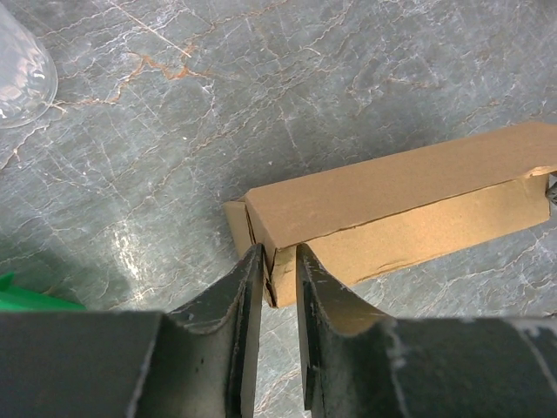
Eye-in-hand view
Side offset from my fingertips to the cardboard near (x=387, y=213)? I'd say 4.7 centimetres to the right.
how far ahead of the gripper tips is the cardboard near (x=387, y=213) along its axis Around 1.2 centimetres to go.
